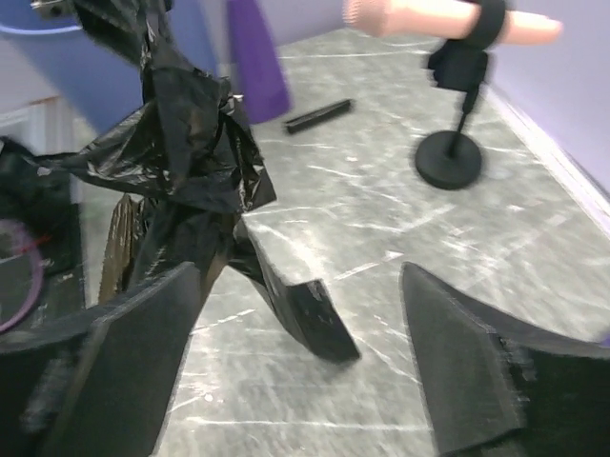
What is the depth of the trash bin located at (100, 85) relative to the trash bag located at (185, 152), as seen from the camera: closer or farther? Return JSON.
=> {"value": "farther"}
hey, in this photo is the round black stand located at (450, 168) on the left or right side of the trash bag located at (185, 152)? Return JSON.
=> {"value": "right"}
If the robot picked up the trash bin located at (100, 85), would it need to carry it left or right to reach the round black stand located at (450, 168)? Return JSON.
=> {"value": "right"}
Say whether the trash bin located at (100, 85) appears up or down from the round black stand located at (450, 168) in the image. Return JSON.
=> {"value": "up"}
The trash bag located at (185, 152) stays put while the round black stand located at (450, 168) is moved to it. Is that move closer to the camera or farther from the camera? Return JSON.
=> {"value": "closer"}
